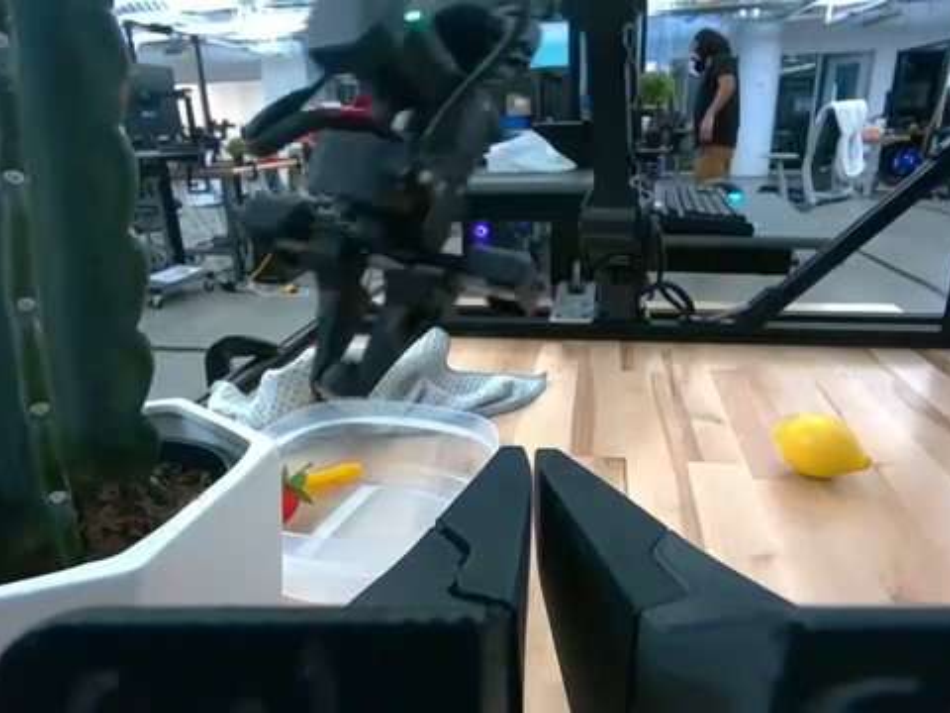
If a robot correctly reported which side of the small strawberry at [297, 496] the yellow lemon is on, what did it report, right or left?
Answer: right
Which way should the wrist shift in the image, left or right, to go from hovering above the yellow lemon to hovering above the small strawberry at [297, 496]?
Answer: left
